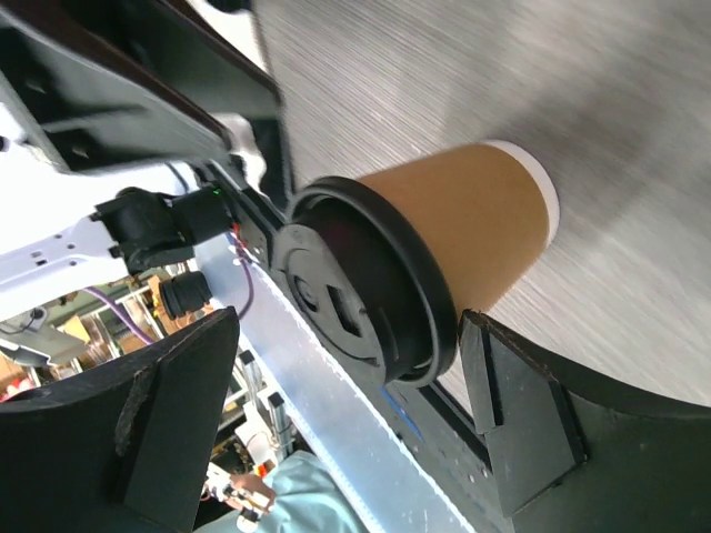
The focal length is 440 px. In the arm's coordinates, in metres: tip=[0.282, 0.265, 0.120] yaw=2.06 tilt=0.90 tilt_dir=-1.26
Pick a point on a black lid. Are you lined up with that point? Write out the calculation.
Black lid: pixel (353, 267)
Going straight down, the gripper lands at: (349, 318)
Gap right in the picture ≈ -0.001 m
Gap up in the picture ≈ 0.021 m
Picture right, in the arm's axes = (cos(yaw), sin(yaw)) = (cos(2.06), sin(2.06)) = (-0.470, 0.883)
Picture up, in the arm's axes = (-sin(yaw), cos(yaw)) = (-0.883, -0.470)
Move = gap right · picture right + gap up · picture up = -0.001 · (-0.470, 0.883) + 0.021 · (-0.883, -0.470) = (-0.018, -0.011) m
New position = tip + move = (0.282, 0.265) + (-0.018, -0.011) = (0.264, 0.254) m
Length of the move = √((-0.018)² + (-0.011)²) = 0.021 m
Lined up (within 0.02 m)? 0.021 ≥ 0.02, so no
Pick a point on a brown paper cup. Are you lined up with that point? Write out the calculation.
Brown paper cup: pixel (480, 202)
Going straight down, the gripper lands at: (349, 318)
Gap right in the picture ≈ 0.002 m
Gap up in the picture ≈ 0.024 m
Picture right, in the arm's axes = (cos(yaw), sin(yaw)) = (cos(2.06), sin(2.06)) = (-0.470, 0.883)
Picture up, in the arm's axes = (-sin(yaw), cos(yaw)) = (-0.883, -0.470)
Move = gap right · picture right + gap up · picture up = 0.002 · (-0.470, 0.883) + 0.024 · (-0.883, -0.470) = (-0.022, -0.010) m
New position = tip + move = (0.282, 0.265) + (-0.022, -0.010) = (0.260, 0.255) m
Length of the move = √((-0.022)² + (-0.010)²) = 0.024 m
Lined up (within 0.02 m)? 0.024 ≥ 0.02, so no
